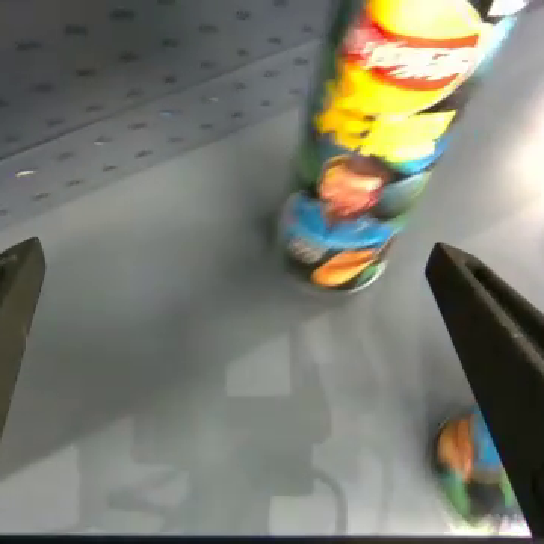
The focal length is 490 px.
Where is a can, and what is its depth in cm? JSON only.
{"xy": [408, 47], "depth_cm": 15.9}
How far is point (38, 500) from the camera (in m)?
0.24
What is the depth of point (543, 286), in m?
0.29
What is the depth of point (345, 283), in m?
0.28
